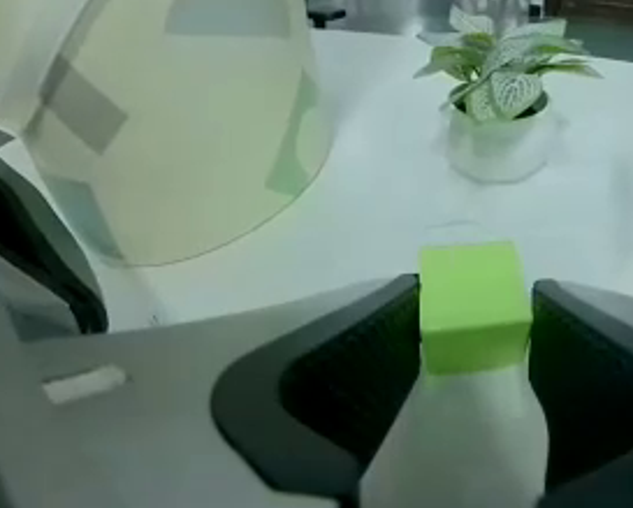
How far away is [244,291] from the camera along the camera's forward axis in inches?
6.52

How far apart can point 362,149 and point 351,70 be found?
14.4 centimetres

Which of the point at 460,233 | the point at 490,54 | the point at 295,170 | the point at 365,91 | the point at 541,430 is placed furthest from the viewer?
the point at 365,91

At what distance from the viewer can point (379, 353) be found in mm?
101

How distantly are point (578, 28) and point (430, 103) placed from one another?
2.31 m

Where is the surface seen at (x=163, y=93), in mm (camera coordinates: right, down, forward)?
(-62, -54, 134)

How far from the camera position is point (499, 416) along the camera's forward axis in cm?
10.1

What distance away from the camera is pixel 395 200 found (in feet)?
0.58

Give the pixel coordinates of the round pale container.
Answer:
(140, 17)

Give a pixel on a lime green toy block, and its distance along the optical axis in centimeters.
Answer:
(474, 305), 10.8 centimeters

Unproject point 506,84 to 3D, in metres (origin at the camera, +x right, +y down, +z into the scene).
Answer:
(0.070, -0.062, 0.110)

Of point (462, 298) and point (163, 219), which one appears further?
point (163, 219)

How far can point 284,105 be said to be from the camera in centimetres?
16.9

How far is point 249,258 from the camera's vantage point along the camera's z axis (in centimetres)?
17.8

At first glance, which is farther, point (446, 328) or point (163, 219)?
point (163, 219)

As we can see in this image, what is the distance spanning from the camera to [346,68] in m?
0.32

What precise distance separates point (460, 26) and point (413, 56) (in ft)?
0.61

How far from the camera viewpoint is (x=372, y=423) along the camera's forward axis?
104mm

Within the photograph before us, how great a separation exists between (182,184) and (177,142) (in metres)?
0.02
